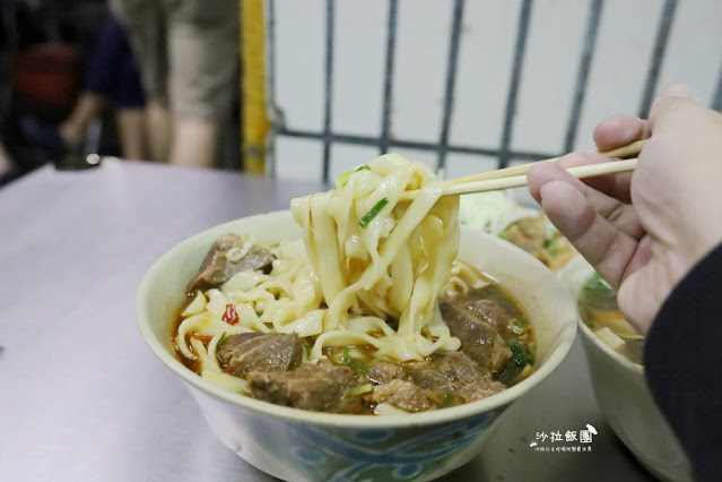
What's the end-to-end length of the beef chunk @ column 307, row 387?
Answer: approximately 46 mm
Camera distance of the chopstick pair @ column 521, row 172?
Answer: approximately 369 mm
